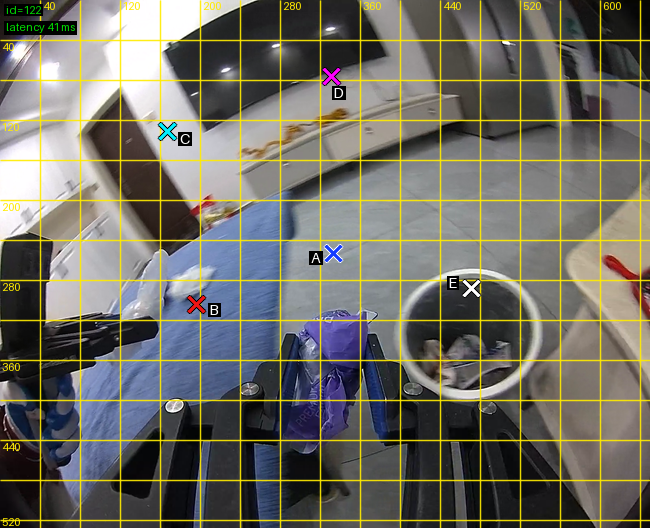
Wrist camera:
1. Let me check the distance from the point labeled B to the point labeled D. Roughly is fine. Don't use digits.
Seventy-eight inches
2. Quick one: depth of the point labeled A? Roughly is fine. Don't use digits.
Forty-three inches
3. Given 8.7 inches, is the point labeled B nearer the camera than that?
No
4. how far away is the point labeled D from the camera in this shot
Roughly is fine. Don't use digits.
Fifty-eight inches
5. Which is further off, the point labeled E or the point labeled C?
The point labeled C
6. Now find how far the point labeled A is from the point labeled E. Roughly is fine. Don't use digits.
Twenty-nine inches
